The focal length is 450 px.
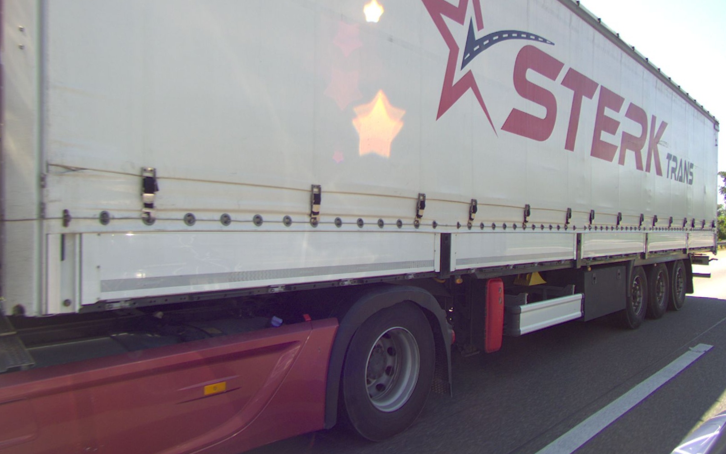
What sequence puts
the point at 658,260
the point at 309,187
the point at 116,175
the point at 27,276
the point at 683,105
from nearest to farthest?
1. the point at 27,276
2. the point at 116,175
3. the point at 309,187
4. the point at 658,260
5. the point at 683,105

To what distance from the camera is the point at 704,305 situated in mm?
9519

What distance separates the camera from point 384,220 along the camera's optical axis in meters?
3.18

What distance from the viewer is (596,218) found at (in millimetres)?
5787

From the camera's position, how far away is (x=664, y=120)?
25.4ft

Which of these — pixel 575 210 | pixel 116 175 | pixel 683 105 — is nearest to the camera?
pixel 116 175

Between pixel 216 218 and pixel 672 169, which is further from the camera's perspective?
pixel 672 169

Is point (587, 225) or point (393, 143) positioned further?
point (587, 225)

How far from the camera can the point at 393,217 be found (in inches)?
128

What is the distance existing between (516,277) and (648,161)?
340 centimetres

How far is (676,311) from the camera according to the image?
8633 mm

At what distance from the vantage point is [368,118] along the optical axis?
9.76 feet

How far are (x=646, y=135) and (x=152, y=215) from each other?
734 cm

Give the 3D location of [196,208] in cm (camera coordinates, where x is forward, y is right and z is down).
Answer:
(226, -87, -9)

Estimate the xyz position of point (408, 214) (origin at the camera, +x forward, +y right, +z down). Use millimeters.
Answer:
(3333, 324, -88)

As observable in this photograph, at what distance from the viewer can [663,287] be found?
8051mm

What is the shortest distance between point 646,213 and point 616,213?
120 centimetres

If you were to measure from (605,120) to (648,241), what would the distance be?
7.79 feet

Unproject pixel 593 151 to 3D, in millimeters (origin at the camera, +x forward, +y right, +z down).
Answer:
(5631, 2753, -874)

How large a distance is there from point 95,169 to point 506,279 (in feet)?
15.0

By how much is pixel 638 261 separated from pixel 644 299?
874mm

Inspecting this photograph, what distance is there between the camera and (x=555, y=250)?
5.03 metres

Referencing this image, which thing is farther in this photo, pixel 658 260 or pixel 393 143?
pixel 658 260
